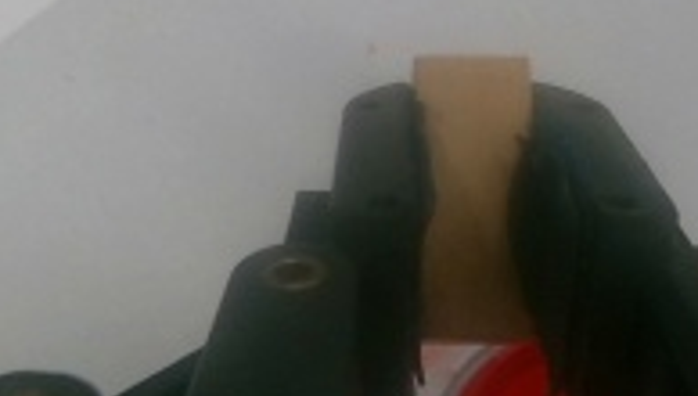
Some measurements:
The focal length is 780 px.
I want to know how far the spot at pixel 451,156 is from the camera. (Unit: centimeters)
10.4 centimeters
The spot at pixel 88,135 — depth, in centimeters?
21.2 centimeters
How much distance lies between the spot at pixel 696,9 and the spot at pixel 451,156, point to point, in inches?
6.7 inches
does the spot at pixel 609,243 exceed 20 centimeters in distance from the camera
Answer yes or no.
no
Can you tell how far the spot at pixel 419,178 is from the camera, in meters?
0.088 meters
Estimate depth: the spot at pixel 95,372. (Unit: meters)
0.188 meters
